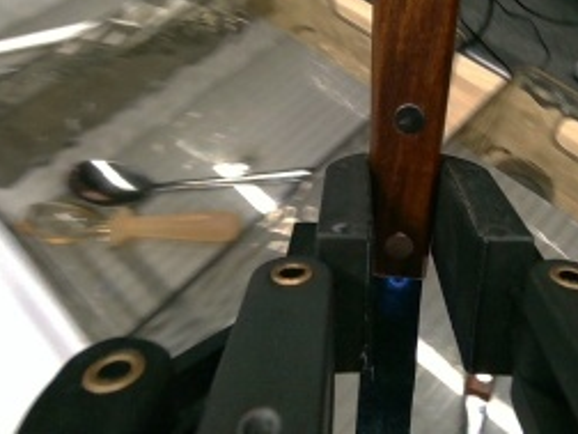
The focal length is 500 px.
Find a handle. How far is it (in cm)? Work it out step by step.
Pixel: (202, 226)
Edges: (108, 227), (239, 224)
Apparent size = √((239 - 108)² + (227 - 224)²) = 131 px
Actual size ≈ 7.9 cm
Depth = focal length · actual size / apparent size = 500 · 7.9 / 131 = 30.2 cm
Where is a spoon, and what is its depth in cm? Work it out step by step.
Pixel: (60, 221)
Edges: (19, 223), (239, 223)
Apparent size = 239 - 19 = 220 px
Actual size ≈ 14.2 cm
Depth = focal length · actual size / apparent size = 500 · 14.2 / 220 = 32.3 cm
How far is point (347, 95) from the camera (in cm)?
37.4
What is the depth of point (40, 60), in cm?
39.6
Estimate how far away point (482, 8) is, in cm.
152.6
